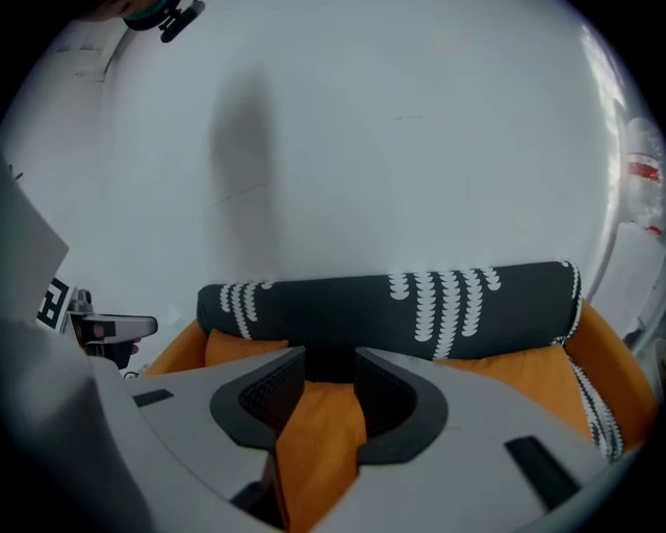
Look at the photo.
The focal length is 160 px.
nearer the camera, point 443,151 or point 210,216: point 443,151
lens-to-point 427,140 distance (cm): 23
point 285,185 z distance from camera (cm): 34
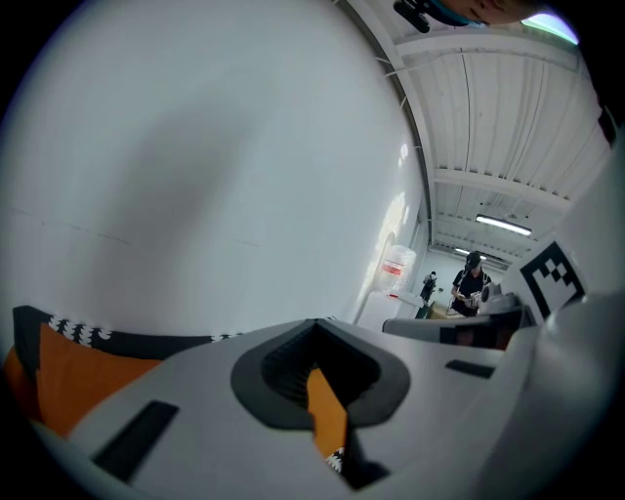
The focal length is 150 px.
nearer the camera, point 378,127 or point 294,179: point 294,179
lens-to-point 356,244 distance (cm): 91
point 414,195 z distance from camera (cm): 172
